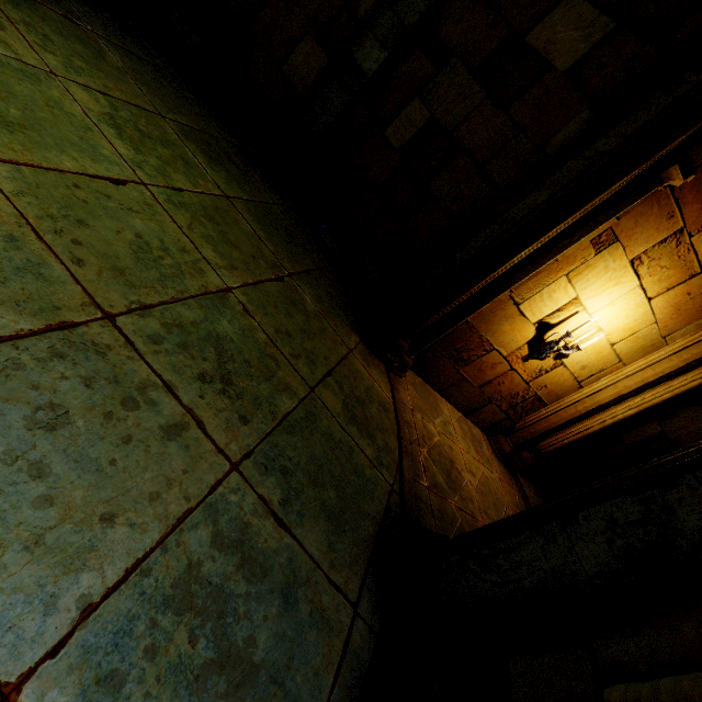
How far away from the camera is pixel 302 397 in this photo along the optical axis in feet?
9.48

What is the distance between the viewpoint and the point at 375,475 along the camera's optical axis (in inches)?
119

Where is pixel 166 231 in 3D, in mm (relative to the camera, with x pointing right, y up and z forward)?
(-1476, 950, 2803)

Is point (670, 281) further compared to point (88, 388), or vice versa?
point (670, 281)

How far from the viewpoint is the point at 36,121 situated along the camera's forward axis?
8.00 ft

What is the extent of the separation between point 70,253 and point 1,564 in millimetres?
1612

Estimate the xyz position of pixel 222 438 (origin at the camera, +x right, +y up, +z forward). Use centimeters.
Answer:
(-77, -52, 209)

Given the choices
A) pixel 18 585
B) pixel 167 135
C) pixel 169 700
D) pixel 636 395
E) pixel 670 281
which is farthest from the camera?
pixel 636 395

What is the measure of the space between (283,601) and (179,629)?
1.78 feet

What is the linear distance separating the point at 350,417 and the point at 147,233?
2.23 metres

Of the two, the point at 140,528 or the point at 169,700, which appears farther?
the point at 140,528

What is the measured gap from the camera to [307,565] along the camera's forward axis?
2.03 meters

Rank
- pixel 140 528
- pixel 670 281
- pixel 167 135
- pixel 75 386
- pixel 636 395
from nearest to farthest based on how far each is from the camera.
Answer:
pixel 140 528
pixel 75 386
pixel 167 135
pixel 670 281
pixel 636 395

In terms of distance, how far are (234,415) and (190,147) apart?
3395 millimetres

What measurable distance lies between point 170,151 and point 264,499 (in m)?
3.55

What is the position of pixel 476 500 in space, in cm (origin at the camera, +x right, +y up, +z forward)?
(160, -190, 446)

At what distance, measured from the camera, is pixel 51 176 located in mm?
2258

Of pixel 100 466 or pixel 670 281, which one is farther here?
pixel 670 281

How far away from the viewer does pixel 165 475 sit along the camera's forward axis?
1724 millimetres

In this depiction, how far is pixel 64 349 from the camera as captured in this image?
1.71m

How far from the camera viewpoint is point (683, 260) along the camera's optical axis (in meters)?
4.36

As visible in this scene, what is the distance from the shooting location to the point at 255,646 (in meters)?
1.59

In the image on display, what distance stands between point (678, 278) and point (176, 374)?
5872 mm
